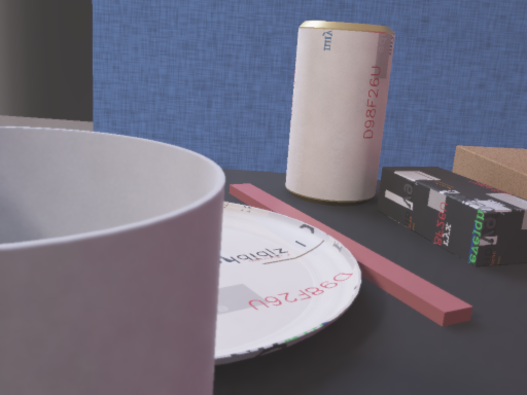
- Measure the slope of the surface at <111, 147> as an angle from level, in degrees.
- 90°.
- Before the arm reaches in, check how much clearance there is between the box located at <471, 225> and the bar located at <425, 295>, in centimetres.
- 5 centimetres.
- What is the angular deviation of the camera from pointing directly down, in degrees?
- 75°.
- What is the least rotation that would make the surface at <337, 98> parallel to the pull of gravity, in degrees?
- 0°.
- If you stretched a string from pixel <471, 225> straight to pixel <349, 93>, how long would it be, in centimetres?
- 12 centimetres.
